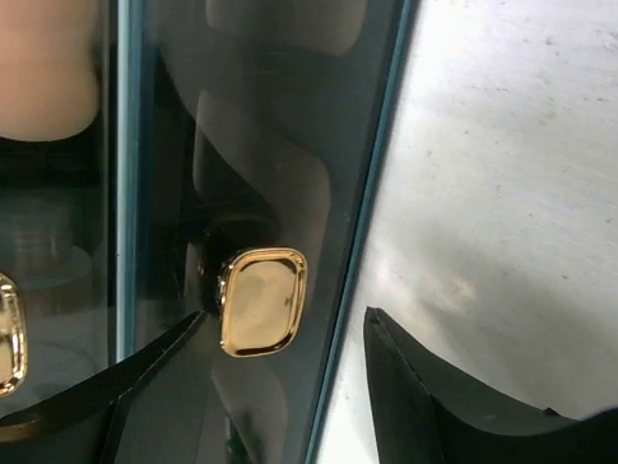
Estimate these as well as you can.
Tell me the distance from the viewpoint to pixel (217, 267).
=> approx. 15.2 centimetres
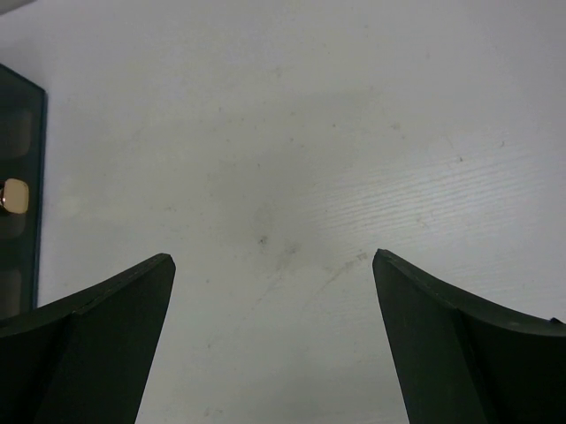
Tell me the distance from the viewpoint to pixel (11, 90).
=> approx. 41.7 centimetres
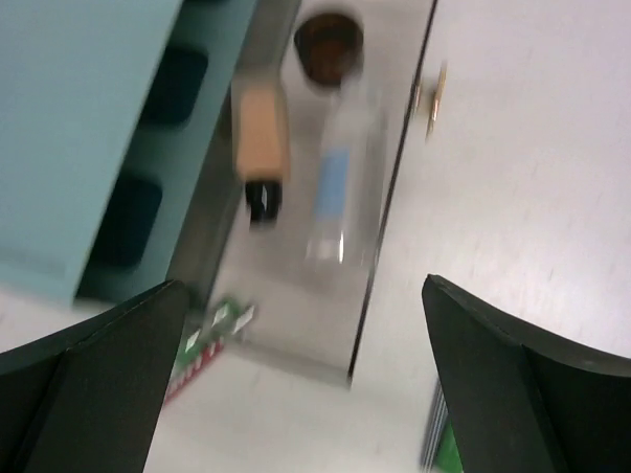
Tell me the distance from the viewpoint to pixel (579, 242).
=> approx. 31.1 centimetres
